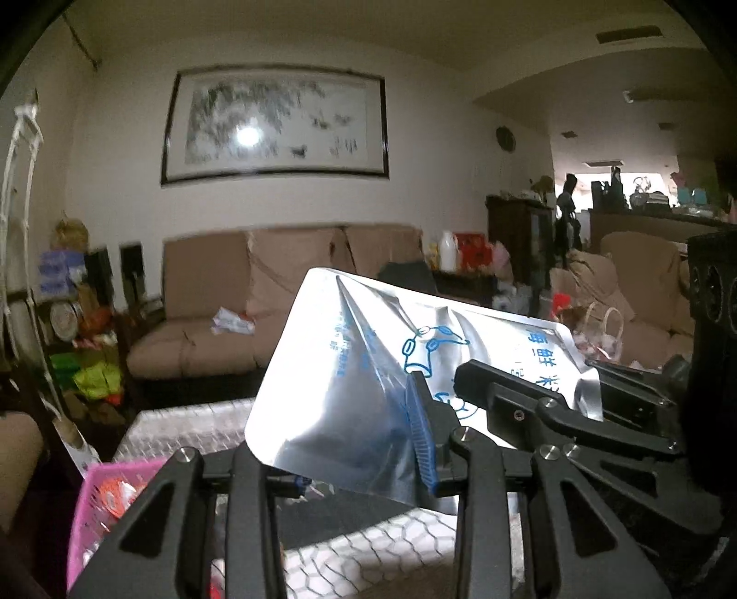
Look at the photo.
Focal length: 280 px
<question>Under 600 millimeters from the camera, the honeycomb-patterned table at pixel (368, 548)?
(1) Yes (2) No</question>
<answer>(1) Yes</answer>
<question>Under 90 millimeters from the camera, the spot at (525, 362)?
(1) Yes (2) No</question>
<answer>(2) No</answer>
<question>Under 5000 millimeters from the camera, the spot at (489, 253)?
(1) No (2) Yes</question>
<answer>(2) Yes</answer>
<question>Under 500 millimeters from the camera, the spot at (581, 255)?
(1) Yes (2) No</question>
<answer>(2) No</answer>
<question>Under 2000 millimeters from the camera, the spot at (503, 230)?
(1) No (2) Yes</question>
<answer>(1) No</answer>
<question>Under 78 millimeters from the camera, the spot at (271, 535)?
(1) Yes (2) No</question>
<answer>(1) Yes</answer>
